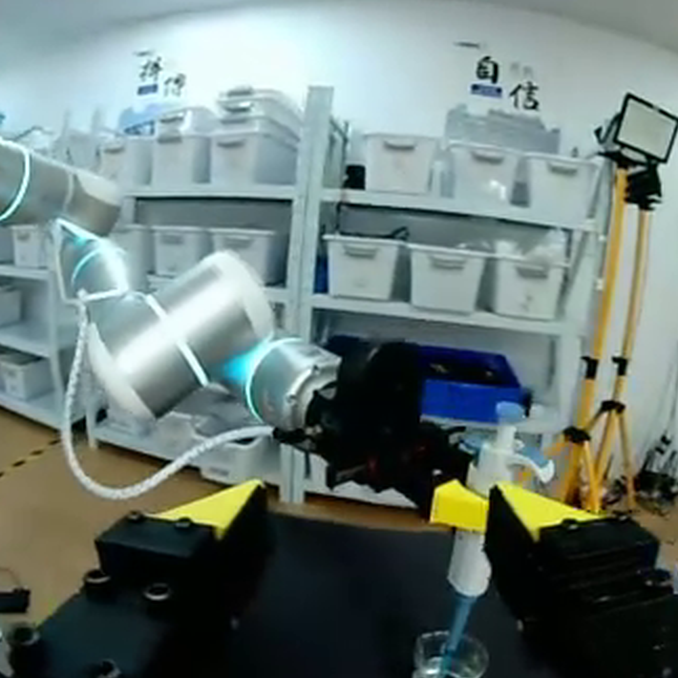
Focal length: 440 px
Determine whether the white box located at (x=364, y=263) is wider than 0.1 metres. True or false?
Answer: True
